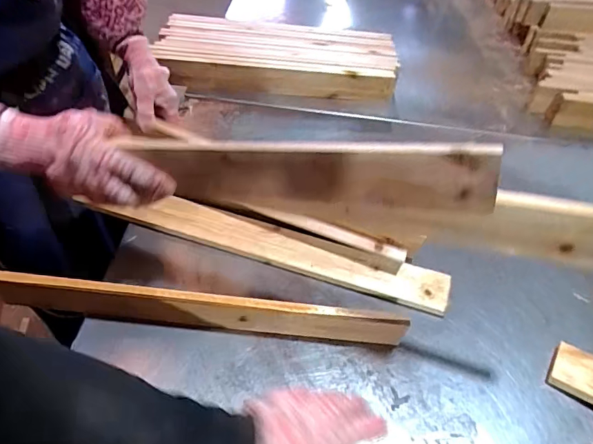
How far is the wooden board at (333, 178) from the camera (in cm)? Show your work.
Edge pixels: (116, 146), (503, 153)
Real span ≈ 36.7 cm
Span in the image = √((503 − 116)² + (153 − 146)²) = 387 px
Focal length ≈ 440 px
Depth = focal length × real span ÷ span in the image = 440 × 36.7 ÷ 387 = 41.7 cm
